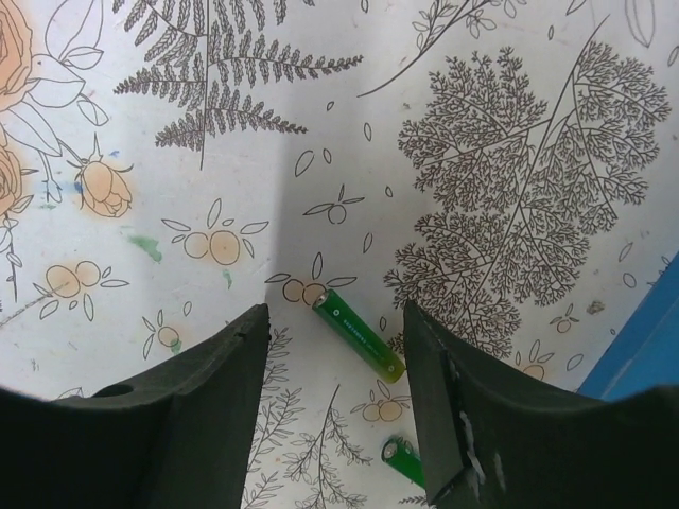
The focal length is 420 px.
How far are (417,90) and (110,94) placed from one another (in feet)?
0.321

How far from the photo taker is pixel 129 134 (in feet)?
0.443

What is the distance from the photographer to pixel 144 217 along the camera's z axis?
144 mm

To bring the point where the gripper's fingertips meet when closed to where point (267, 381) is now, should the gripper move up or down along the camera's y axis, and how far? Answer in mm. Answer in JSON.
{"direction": "down", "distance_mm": 30}

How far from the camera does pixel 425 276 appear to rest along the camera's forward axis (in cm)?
15.4

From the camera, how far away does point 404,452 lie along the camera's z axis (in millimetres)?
173

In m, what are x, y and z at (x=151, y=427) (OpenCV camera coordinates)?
(-0.027, 0.024, 0.058)

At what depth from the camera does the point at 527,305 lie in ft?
0.524

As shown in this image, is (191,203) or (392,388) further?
(392,388)

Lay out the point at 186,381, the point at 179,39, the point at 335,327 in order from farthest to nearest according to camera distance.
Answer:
the point at 335,327 > the point at 179,39 > the point at 186,381

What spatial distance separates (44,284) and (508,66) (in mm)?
178

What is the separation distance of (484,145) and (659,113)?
6.0cm

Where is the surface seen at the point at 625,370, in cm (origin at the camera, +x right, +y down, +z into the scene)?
(11.0, 4.3, 15.9)

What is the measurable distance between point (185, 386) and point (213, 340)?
0.030m

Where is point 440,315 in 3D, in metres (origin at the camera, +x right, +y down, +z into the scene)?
(0.039, 0.022, 0.160)

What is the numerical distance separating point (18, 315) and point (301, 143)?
123mm

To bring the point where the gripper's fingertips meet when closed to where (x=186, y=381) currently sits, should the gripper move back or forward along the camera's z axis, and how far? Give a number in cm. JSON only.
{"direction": "back", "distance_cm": 6.9}

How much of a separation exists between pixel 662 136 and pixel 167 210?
172mm

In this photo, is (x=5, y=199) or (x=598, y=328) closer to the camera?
(x=5, y=199)

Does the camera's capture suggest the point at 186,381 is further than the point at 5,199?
No

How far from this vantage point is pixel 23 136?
0.134 m

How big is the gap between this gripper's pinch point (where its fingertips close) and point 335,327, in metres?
0.006

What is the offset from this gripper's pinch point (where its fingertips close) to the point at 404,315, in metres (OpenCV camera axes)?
(0.025, 0.002, 0.005)

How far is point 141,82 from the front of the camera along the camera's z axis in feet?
0.427

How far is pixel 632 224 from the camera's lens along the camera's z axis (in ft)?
0.495

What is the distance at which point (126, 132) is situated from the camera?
0.135m

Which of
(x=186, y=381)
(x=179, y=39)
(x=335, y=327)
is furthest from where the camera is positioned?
(x=335, y=327)
